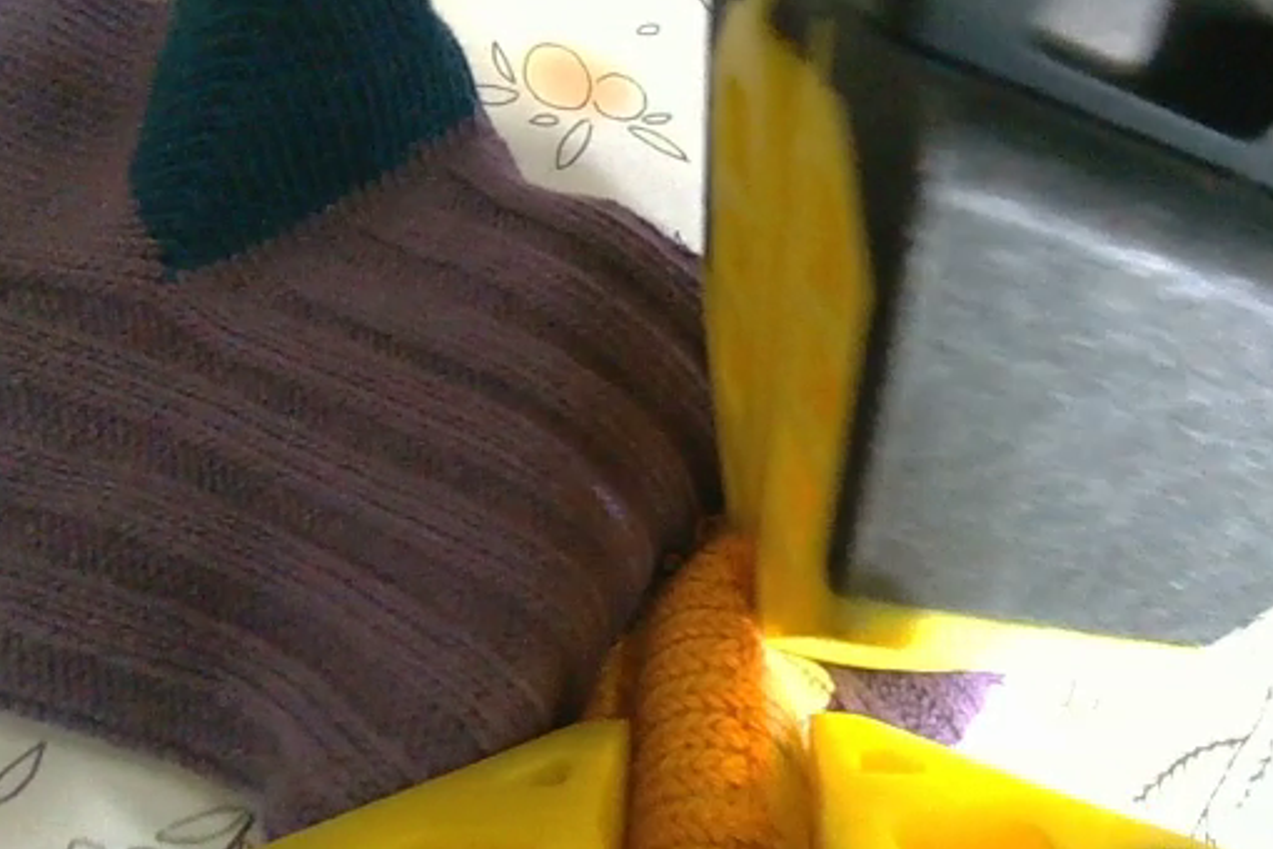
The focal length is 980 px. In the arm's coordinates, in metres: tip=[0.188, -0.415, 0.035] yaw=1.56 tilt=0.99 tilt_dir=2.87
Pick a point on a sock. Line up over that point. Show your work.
Sock: at (300, 435)
Where the gripper would land: (713, 767)
Error right in the picture ≈ -0.043 m
Error up in the picture ≈ 0.030 m
Picture right, in the arm's axes = (cos(yaw), sin(yaw)) = (cos(1.56), sin(1.56)) = (0.011, 1.000)
Picture up, in the arm's axes = (-sin(yaw), cos(yaw)) = (-1.000, 0.011)
Move = error right · picture right + error up · picture up = -0.043 · (0.011, 1.000) + 0.030 · (-1.000, 0.011) = (-0.030, -0.043) m
Target = tip + move = (0.188, -0.415) + (-0.030, -0.043) = (0.158, -0.458) m
Distance to move = √((-0.030)² + (-0.043)²) = 0.052 m
Lined up already (within 0.02 m)? 0.052 ≥ 0.02, so no
